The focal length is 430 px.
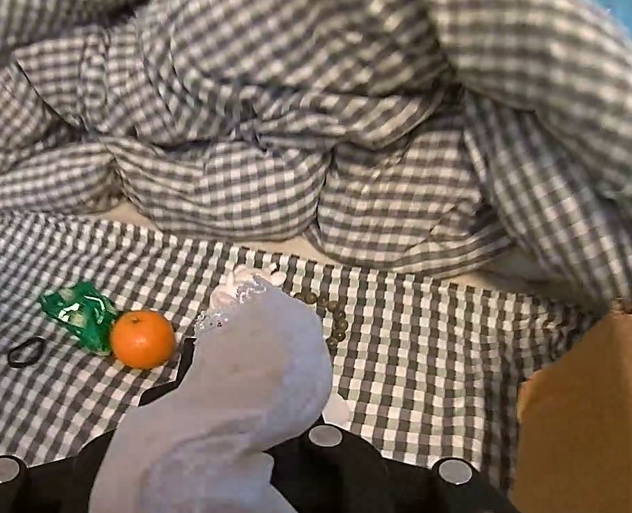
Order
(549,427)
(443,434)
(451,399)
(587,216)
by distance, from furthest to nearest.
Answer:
(451,399), (443,434), (587,216), (549,427)

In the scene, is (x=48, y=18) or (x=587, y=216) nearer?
(x=587, y=216)

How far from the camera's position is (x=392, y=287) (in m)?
0.428

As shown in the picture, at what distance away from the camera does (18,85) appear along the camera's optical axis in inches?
15.95

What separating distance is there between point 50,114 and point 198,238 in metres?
0.266

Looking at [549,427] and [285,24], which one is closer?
[549,427]

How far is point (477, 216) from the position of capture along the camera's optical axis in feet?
1.352

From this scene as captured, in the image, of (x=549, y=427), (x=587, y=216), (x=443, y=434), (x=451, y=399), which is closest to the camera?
(x=549, y=427)

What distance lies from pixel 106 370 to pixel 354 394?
0.708ft

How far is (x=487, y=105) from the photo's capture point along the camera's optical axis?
1.159 feet

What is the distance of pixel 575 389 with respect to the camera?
0.235m

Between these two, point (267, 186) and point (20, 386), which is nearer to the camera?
point (20, 386)

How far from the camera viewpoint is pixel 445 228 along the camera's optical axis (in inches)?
16.73

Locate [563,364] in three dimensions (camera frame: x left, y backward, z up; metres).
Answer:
(-0.177, -0.259, -0.075)

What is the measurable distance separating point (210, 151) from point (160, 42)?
0.460 feet

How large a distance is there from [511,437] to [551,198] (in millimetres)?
198

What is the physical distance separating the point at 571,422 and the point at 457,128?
283 millimetres

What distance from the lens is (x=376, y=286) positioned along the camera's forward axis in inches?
16.95

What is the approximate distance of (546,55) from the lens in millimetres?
247

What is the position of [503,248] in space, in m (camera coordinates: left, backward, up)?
(-0.200, -0.424, 0.007)

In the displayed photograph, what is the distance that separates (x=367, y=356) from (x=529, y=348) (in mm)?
166

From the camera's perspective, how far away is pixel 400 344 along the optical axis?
0.389 m

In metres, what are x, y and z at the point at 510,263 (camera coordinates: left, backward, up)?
(-0.212, -0.433, -0.009)
